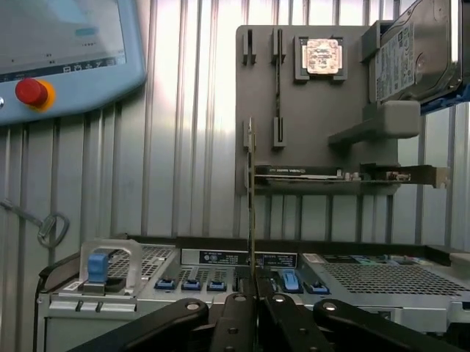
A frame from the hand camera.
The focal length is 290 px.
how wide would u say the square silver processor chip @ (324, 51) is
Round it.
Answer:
Close to 4 centimeters.
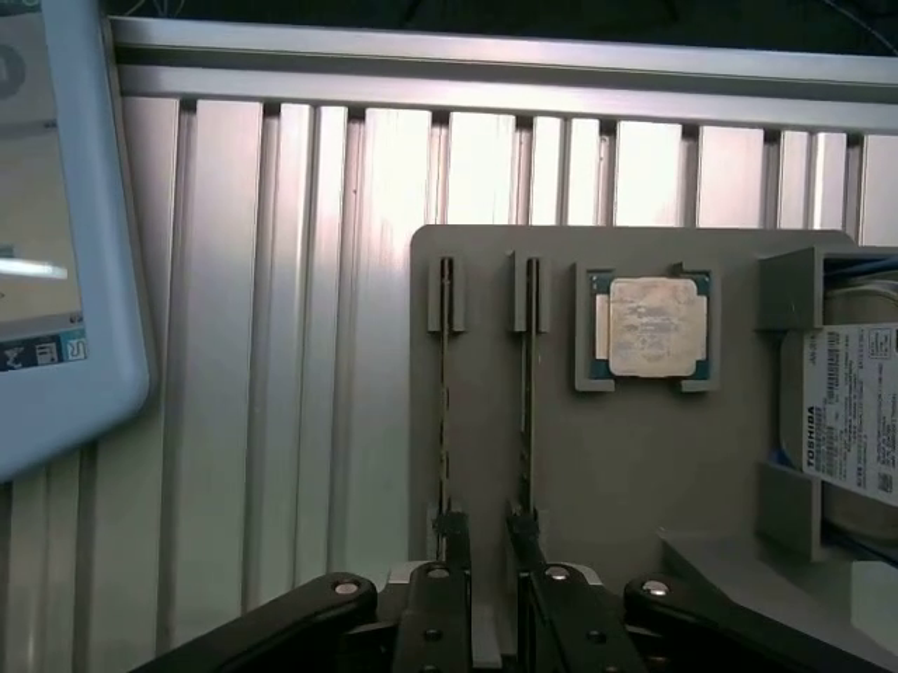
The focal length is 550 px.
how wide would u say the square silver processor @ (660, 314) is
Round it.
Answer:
Close to 4 centimeters.
